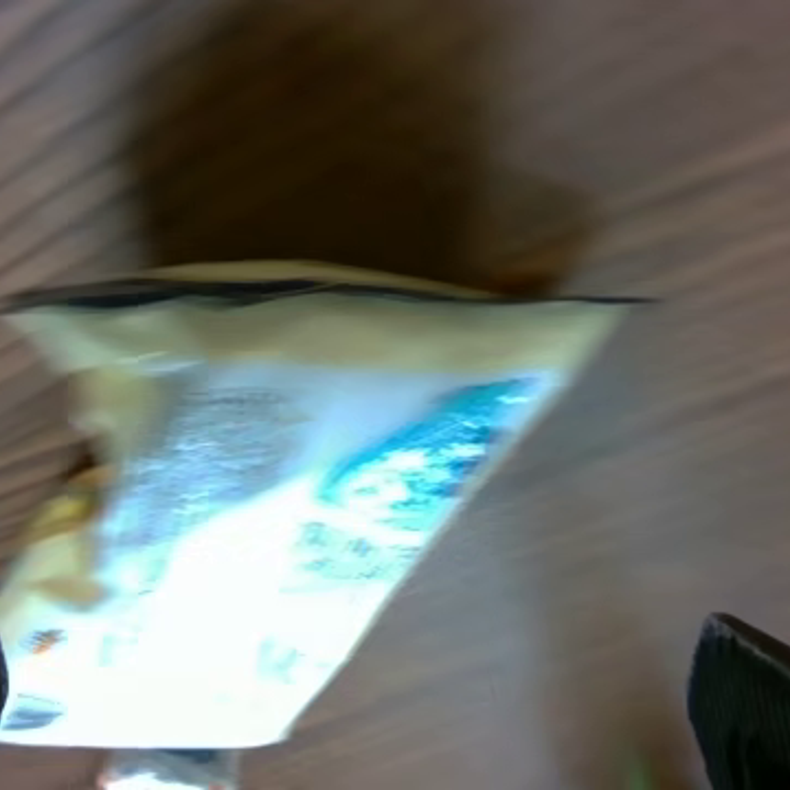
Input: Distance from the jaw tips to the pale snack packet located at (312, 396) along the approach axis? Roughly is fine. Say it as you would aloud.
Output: six centimetres
